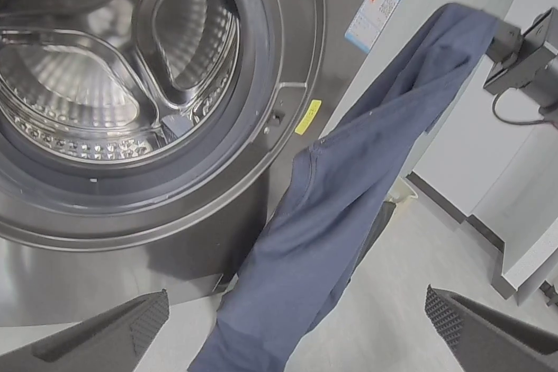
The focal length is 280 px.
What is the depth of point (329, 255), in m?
0.309
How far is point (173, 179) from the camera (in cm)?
32.6
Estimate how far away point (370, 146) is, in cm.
24.9
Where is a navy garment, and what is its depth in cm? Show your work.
Pixel: (297, 271)
Endpoints: (292, 170), (374, 218)
Span in the image = √((374 - 292)² + (218 - 170)²) = 95 px
Physical span ≈ 10.2 cm
Distance from the camera = focal length × physical span / span in the image = 280 × 10.2 / 95 = 30.1 cm
